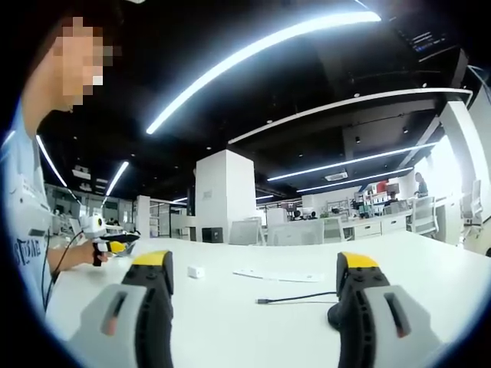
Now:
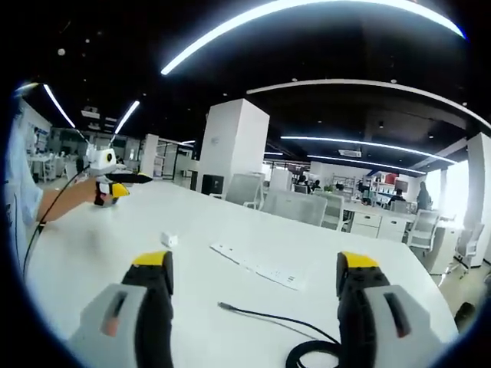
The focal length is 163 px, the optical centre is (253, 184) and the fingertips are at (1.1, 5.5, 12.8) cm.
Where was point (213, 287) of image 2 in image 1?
[245, 295]
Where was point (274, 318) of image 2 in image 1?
[305, 298]
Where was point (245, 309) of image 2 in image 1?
[280, 298]
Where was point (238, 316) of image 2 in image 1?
[273, 306]
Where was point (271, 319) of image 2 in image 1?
[303, 299]
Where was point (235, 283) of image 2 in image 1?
[264, 288]
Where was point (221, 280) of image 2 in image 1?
[251, 289]
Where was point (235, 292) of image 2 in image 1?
[265, 294]
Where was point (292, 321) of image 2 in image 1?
[321, 294]
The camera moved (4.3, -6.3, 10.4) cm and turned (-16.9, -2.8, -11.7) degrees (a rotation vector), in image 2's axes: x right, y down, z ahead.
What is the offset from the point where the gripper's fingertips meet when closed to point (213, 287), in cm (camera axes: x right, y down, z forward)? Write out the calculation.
In image 1: (245, 295)
Lens distortion: significant, but it mostly cancels in the depth
Corrected for the turn = (245, 295) rotated by (16.9, 2.8, 11.7) degrees = (239, 232)
Shift in y = 232 - 287 = -55 px
Pixels from centre = 232 - 184 = 48 px
Depth = (focal length * move down - pixels from centre * move ahead) / shift = (163 * (-6.3) - 48 * 10.4) / (-55) = (-1026.9 - 499.2) / (-55) = -1526.1 / (-55) = 27.7 cm
Right of the camera ≈ -8.3 cm
Down from the camera ≈ 21.2 cm
Offset = (right, down, depth) - fingertips = (-8.3, 21.2, 27.7) - (1.1, 5.5, 12.8) = (-9.4, 15.7, 14.9) cm
Between the fingers? no
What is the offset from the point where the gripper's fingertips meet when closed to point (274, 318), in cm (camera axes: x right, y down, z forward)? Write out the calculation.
In image 1: (305, 298)
Lens distortion: too large to triangulate
Estimated depth ≈ 20.9 cm
Right of the camera ≈ 3.5 cm
Down from the camera ≈ 23.4 cm
Offset = (right, down, depth) - fingertips = (3.5, 23.4, 20.9) - (1.1, 5.5, 12.8) = (2.4, 17.9, 8.1) cm
Between the fingers? no
